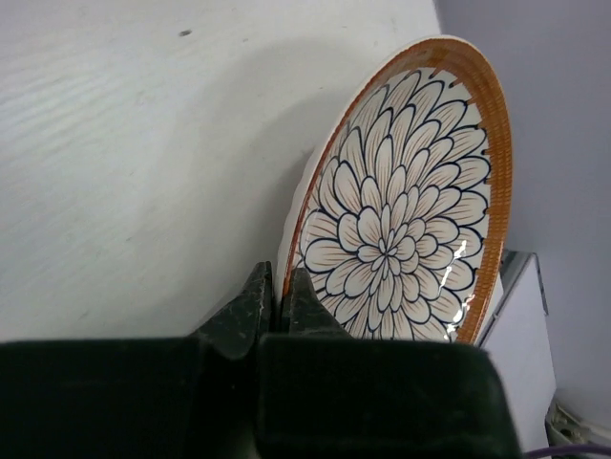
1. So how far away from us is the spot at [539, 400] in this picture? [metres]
about 0.445 metres
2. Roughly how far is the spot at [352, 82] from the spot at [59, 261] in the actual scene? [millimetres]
about 164 millimetres
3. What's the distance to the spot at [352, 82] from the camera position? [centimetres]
about 20.5 centimetres
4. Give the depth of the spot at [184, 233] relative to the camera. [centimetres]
about 14.7 centimetres
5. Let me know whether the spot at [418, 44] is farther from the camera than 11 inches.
no
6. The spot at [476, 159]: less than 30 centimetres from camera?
yes
